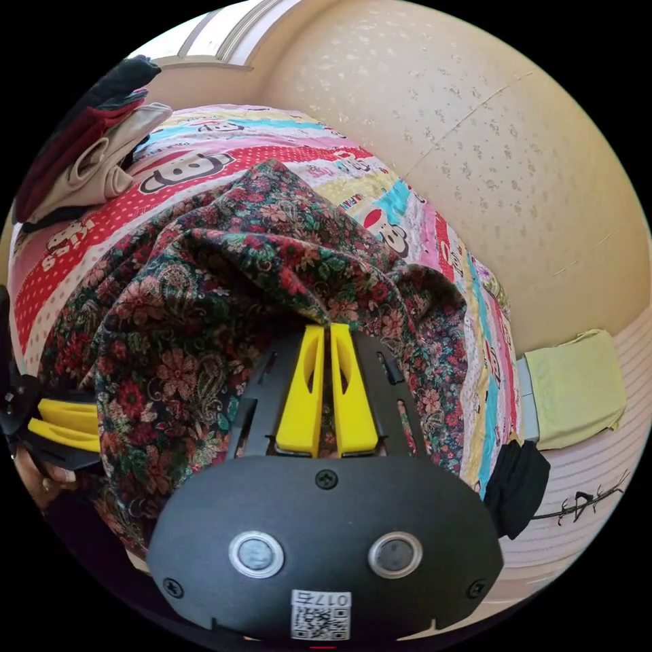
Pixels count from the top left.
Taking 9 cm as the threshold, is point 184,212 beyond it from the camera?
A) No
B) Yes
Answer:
B)
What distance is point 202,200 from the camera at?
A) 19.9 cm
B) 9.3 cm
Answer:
A)
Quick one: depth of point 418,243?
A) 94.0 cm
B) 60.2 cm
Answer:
B)
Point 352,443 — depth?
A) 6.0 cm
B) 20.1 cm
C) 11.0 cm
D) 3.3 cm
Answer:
A)
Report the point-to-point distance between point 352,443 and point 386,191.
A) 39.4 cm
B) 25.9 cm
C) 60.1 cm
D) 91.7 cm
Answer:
D)
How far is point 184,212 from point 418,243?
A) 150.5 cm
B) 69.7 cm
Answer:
B)
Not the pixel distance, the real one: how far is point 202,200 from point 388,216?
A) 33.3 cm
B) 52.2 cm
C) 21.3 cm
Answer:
B)
